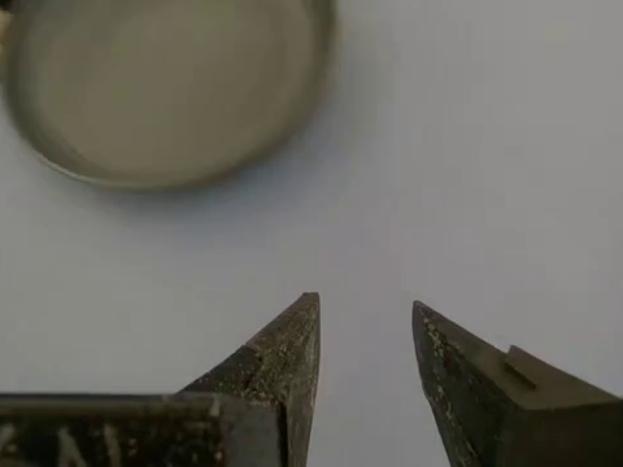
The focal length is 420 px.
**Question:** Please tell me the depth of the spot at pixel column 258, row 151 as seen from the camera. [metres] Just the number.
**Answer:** 0.217

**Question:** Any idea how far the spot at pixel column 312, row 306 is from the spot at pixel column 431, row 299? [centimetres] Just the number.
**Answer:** 12.2

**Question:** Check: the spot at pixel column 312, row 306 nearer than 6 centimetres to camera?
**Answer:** no

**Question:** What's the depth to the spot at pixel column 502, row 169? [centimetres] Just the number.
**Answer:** 21.7

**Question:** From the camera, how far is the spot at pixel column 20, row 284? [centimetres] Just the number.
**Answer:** 23.2

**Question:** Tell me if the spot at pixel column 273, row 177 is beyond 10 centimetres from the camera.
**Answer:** yes

